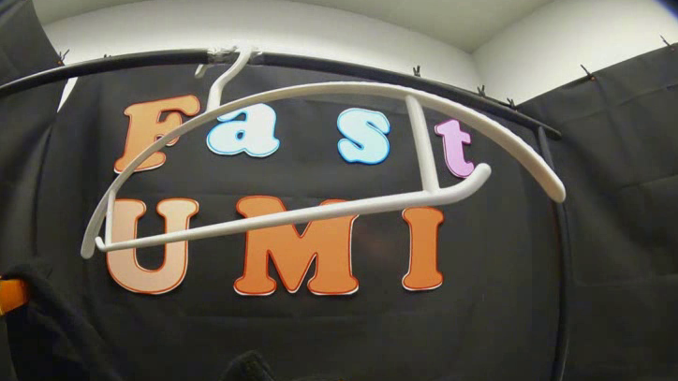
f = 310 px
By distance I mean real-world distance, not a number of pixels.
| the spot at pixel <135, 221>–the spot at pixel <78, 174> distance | 313 mm |
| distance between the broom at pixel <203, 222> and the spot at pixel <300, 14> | No broom visible |
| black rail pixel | <115, 64> |
